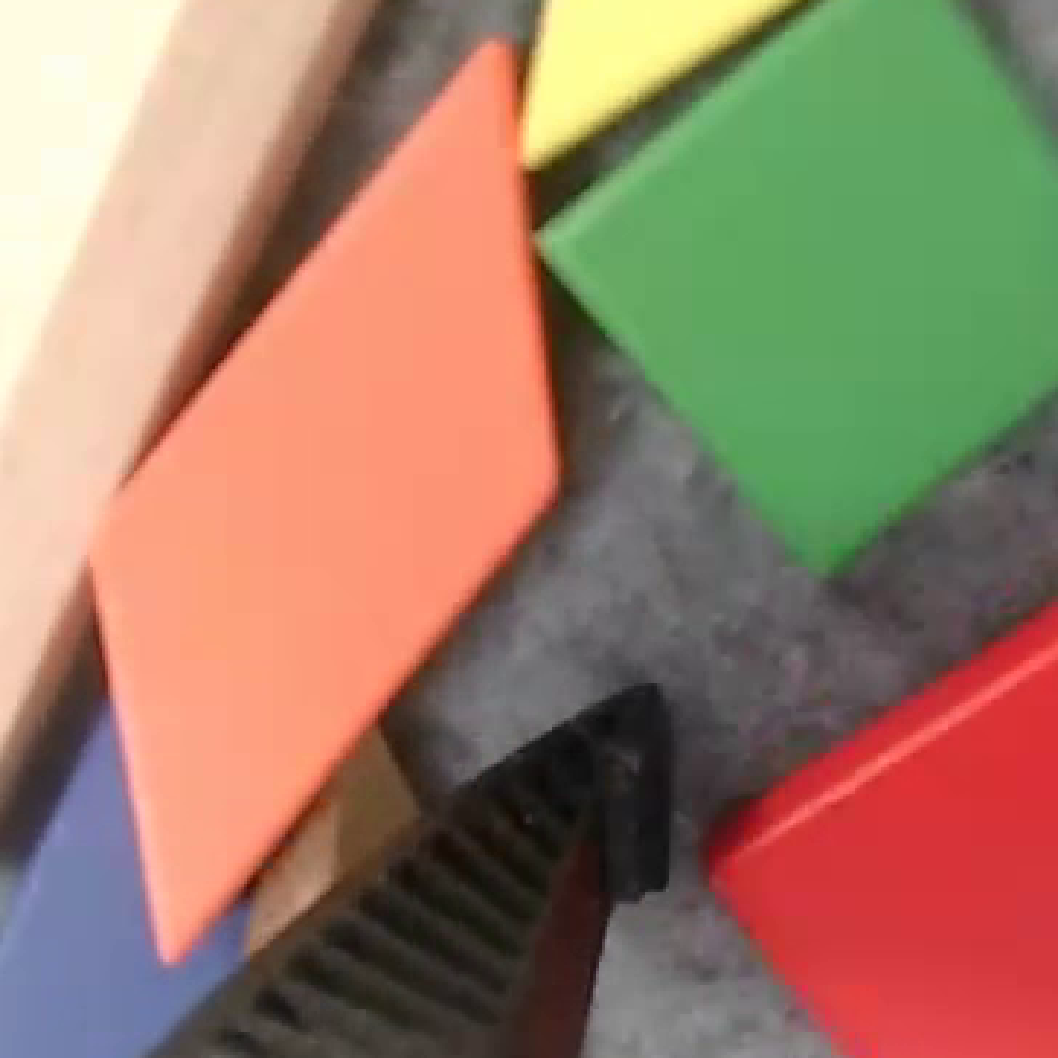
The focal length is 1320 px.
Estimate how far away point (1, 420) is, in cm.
11.0
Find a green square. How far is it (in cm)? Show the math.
Location: (858, 260)
Edges: (674, 405), (1034, 119)
Span in pixels = √((1034 − 674)² + (405 − 119)²) = 460 px
Physical span ≈ 3.5 cm
Depth = focal length × physical span / span in pixels = 1320 × 3.5 / 460 = 10.0 cm
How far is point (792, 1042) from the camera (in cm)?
12.8
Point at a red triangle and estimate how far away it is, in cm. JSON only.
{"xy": [1001, 890], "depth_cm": 11.9}
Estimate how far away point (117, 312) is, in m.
0.104
